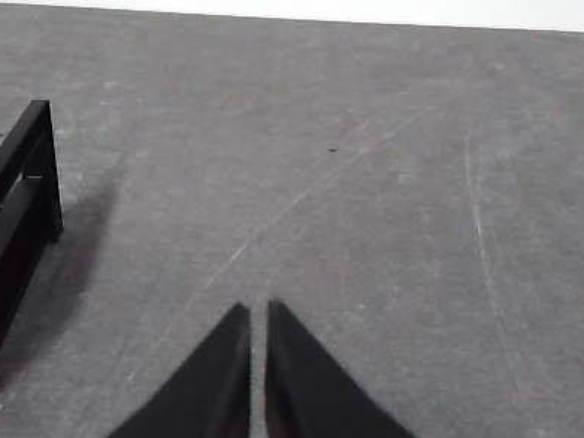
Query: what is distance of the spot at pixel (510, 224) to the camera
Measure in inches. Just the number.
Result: 16.1
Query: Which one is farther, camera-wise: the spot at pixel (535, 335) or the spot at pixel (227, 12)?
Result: spot at pixel (227, 12)
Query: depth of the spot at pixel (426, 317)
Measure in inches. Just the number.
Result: 13.1
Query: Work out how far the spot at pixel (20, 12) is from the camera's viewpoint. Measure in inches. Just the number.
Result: 26.0
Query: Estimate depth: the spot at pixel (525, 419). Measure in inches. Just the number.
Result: 11.4
